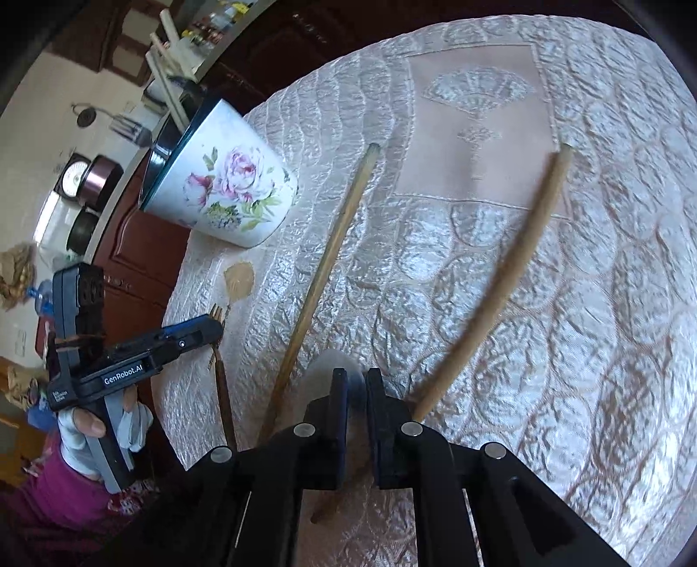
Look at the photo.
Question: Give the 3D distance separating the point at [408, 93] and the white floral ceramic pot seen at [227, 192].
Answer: 15.4 centimeters

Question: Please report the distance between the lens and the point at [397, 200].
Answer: 14.4 centimeters

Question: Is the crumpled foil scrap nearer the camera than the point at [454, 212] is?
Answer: not in view

